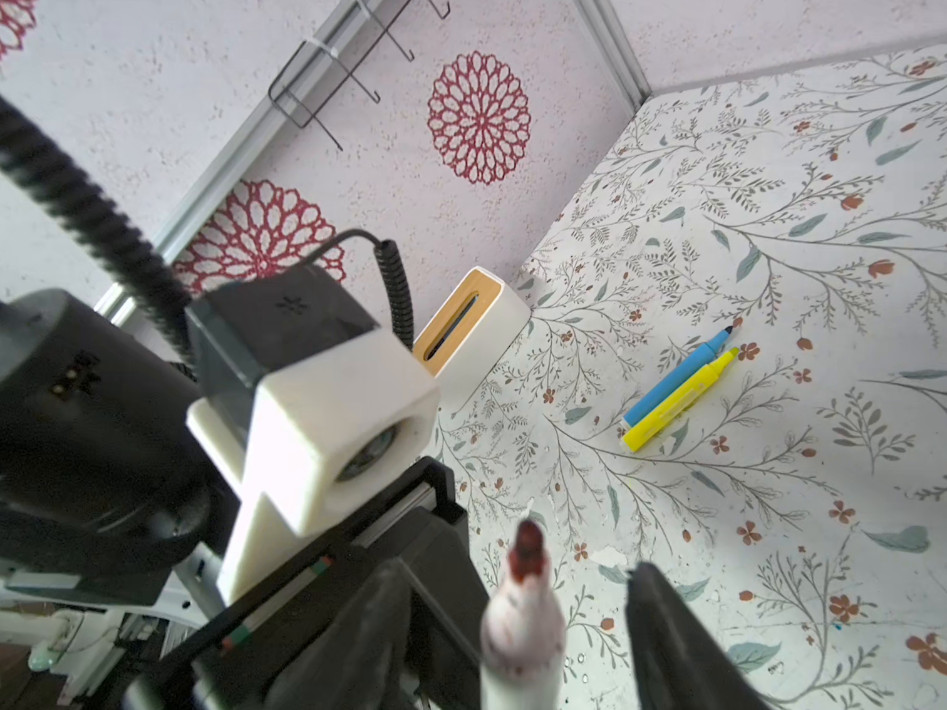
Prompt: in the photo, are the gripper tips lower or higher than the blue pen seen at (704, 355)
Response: lower

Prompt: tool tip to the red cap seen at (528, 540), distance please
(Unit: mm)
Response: 35

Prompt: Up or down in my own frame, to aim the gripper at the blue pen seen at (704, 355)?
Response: down

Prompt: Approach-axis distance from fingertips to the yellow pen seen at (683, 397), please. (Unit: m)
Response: 0.234

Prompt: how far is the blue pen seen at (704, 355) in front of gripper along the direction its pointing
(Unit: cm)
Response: 25.4

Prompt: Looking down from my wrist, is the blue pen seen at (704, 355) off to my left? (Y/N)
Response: N

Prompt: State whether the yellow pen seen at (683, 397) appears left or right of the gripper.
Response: right

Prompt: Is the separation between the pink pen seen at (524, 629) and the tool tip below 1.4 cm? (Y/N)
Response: N

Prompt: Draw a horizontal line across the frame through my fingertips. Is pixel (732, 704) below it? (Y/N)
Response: Y

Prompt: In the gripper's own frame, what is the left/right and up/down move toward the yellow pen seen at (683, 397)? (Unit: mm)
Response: 141 to the right and 107 down

